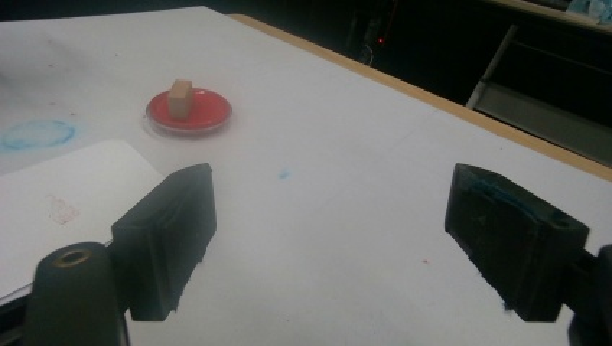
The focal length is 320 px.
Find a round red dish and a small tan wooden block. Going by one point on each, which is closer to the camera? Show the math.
Round red dish: pixel (210, 113), depth ≈ 30.6 cm
Small tan wooden block: pixel (179, 98), depth ≈ 27.4 cm
Compare the depths: 27.4 < 30.6
Closer: small tan wooden block
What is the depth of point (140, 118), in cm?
30.4
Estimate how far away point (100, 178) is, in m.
0.236
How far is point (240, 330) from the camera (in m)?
0.168
